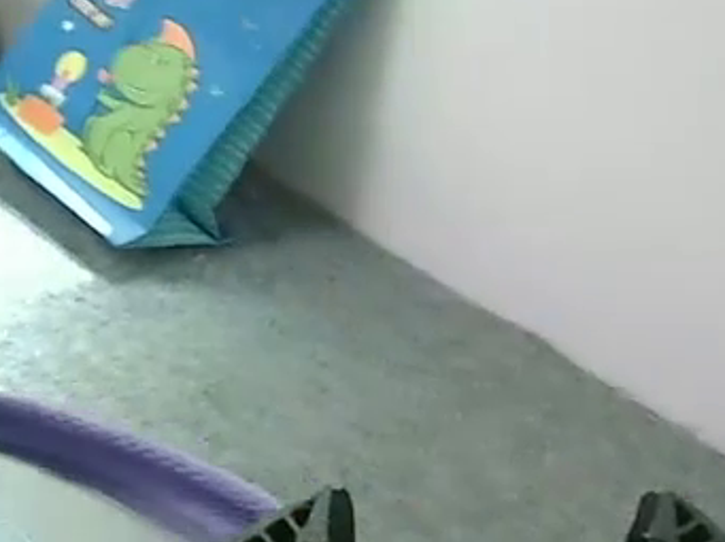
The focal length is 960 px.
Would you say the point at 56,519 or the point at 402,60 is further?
the point at 402,60

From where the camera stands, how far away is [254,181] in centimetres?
64.1

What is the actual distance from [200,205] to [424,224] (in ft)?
0.443

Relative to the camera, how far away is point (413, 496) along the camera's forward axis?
16.47 inches

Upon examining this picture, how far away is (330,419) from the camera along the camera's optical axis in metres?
0.454

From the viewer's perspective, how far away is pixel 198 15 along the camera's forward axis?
0.555 m

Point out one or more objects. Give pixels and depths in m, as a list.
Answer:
- green cartoon dinosaur [143, 86]: 0.562 m

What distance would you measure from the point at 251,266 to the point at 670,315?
0.233 metres

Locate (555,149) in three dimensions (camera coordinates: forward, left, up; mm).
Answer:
(517, -104, 65)

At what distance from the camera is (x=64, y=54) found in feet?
1.941

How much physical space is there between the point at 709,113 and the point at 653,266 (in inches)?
3.40

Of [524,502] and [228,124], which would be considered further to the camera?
[228,124]

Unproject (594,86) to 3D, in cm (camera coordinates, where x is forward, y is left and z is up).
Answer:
(48.9, -11.7, 9.3)

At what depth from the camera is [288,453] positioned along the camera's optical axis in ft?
1.417

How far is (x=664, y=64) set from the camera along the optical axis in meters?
0.460

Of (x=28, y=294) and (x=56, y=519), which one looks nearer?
(x=56, y=519)

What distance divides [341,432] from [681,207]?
0.666 feet

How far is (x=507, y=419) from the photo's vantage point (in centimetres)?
46.8
